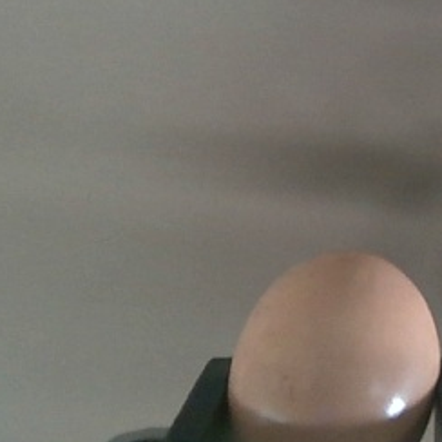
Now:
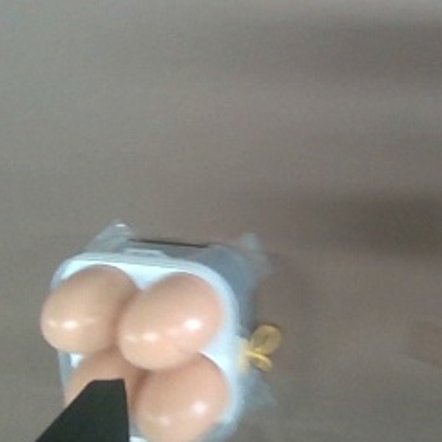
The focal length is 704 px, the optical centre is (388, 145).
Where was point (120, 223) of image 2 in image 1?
out of view
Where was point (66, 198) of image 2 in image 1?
out of view
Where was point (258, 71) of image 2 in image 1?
out of view
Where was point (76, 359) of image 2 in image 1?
out of view
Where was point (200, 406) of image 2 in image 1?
out of view
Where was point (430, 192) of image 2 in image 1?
out of view
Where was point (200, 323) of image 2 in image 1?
out of view
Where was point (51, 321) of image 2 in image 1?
out of view
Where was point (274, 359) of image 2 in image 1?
out of view
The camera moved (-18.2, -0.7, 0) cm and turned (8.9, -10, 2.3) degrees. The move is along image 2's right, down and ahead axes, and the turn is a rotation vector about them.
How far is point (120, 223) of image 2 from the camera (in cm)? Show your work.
Match in image 1: out of view, so can't triangulate
Depth by eye ≈ 39.0 cm
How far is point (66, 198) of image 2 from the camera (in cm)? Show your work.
Match in image 1: out of view, so can't triangulate
Depth by eye ≈ 39.4 cm
